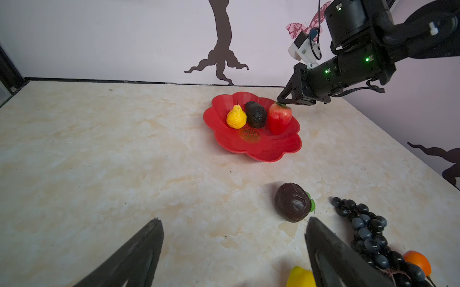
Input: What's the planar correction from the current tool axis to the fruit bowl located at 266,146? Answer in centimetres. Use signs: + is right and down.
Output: 9.0, 12.3
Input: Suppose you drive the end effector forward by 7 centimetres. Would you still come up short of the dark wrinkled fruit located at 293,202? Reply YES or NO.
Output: YES.
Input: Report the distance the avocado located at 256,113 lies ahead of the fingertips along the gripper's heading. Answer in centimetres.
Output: 35.5
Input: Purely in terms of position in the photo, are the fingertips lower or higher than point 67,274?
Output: Higher.
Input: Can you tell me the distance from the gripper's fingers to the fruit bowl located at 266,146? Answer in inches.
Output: 13.4
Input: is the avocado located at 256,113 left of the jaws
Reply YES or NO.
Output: NO.
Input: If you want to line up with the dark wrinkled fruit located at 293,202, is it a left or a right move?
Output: right
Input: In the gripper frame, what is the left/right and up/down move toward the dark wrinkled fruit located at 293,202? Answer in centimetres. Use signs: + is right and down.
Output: 10.3, 12.5
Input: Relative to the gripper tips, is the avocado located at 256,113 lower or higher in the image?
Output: Higher.
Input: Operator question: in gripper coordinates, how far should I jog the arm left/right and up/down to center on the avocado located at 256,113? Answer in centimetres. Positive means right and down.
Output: 6.7, 5.2
